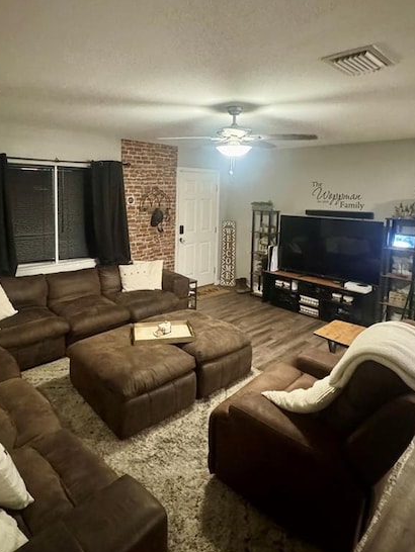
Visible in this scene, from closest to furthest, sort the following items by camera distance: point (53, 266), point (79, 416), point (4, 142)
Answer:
point (79, 416)
point (4, 142)
point (53, 266)

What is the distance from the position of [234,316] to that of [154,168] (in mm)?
2533

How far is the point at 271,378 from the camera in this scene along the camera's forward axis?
2.57 metres

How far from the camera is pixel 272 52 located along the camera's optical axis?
1.61 metres

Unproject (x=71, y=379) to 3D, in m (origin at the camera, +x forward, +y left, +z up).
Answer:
(3.14, 1.20, -0.87)

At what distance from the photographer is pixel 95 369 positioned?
2770 mm

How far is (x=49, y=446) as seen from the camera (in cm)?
195

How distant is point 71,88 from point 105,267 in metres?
2.75

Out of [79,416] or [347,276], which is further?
[347,276]

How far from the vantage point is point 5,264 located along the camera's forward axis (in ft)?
12.8

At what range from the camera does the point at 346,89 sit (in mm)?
2221

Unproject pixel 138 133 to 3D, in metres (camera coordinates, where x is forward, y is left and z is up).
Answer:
(4.24, 0.90, 1.85)

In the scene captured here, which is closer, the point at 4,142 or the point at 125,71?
the point at 125,71

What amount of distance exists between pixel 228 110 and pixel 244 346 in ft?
6.82

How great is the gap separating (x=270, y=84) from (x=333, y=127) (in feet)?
5.83

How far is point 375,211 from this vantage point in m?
4.78

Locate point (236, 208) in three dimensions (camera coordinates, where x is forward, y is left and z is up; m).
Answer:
(6.43, -0.51, 1.29)

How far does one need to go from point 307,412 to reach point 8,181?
3.82m

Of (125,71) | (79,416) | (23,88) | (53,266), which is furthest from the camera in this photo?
(53,266)

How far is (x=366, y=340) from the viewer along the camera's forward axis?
1.86 metres

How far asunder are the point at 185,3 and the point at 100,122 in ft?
8.60

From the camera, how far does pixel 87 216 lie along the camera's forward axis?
15.3 feet

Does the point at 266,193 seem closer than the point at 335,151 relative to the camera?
No
